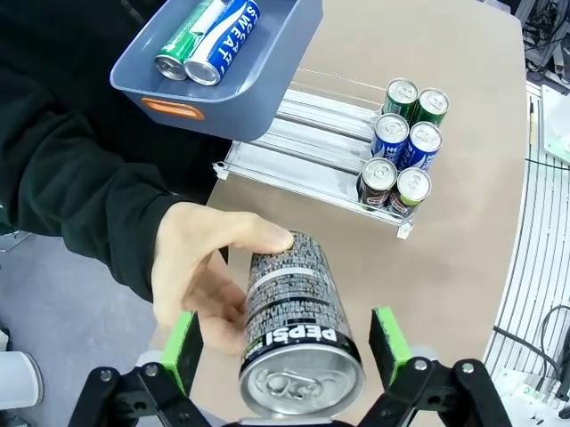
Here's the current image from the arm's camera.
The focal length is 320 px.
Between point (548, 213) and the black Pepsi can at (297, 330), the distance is eighty-three centimetres.
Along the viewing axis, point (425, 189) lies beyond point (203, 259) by twenty-one centimetres.
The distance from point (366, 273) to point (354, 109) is thirty-two centimetres.
